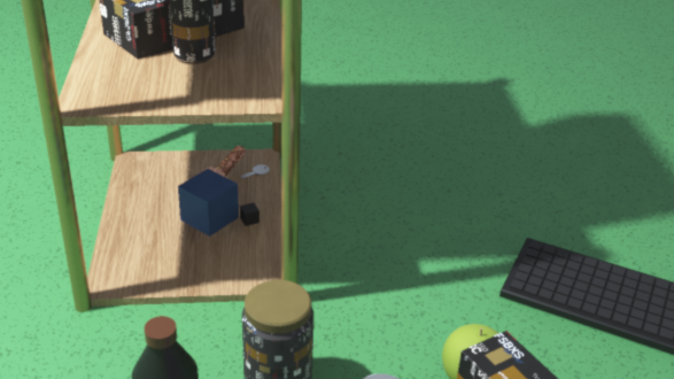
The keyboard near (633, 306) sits one hundred eleven centimetres from the camera.
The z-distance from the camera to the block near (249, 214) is one hundred twenty-one centimetres.
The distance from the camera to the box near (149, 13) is one hundred three centimetres.
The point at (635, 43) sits one hundred eighty-three centimetres from the camera.
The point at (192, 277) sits one hundred thirteen centimetres from the camera.
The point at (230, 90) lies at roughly ninety-nine centimetres from the camera.
